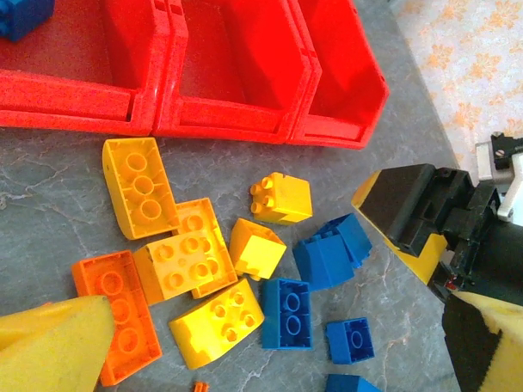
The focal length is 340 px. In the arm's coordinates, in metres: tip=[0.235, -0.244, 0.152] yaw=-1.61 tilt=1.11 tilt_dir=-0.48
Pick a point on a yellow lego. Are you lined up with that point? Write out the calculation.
Yellow lego: pixel (205, 332)
Going straight down, the gripper lands at: (124, 338)
Gap right in the picture ≈ 0.046 m
Gap up in the picture ≈ 0.006 m
Picture right, in the arm's axes = (cos(yaw), sin(yaw)) = (cos(-1.61), sin(-1.61)) = (-0.039, -0.999)
Picture up, in the arm's axes = (-sin(yaw), cos(yaw)) = (0.999, -0.039)
Move = gap right × picture right + gap up × picture up = 0.046 × (-0.039, -0.999) + 0.006 × (0.999, -0.039) = (0.004, -0.046) m
Goal = tip + move = (0.235, -0.244) + (0.004, -0.046) = (0.239, -0.290) m
Length of the move = √(0.004² + (-0.046)²) = 0.046 m
Lined up (within 0.02 m)? 0.046 ≥ 0.02, so no
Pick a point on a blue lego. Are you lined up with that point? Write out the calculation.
Blue lego: pixel (286, 297)
Going straight down, the gripper lands at: (124, 338)
Gap right in the picture ≈ 0.107 m
Gap up in the picture ≈ 0.032 m
Picture right, in the arm's axes = (cos(yaw), sin(yaw)) = (cos(-1.61), sin(-1.61)) = (-0.039, -0.999)
Picture up, in the arm's axes = (-sin(yaw), cos(yaw)) = (0.999, -0.039)
Move = gap right × picture right + gap up × picture up = 0.107 × (-0.039, -0.999) + 0.032 × (0.999, -0.039) = (0.028, -0.108) m
Goal = tip + move = (0.235, -0.244) + (0.028, -0.108) = (0.263, -0.352) m
Length of the move = √(0.028² + (-0.108)²) = 0.112 m
Lined up (within 0.02 m)? 0.112 ≥ 0.02, so no
